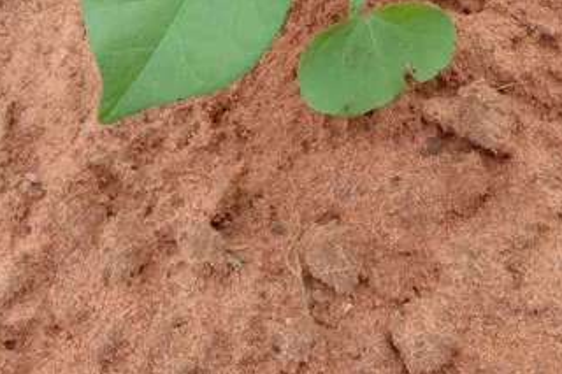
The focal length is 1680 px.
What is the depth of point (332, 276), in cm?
45.3
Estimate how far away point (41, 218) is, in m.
0.47
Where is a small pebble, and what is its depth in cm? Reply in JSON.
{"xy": [424, 339], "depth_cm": 44.0}
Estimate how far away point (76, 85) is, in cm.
49.9
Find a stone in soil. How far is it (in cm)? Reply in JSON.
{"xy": [331, 257], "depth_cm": 45.5}
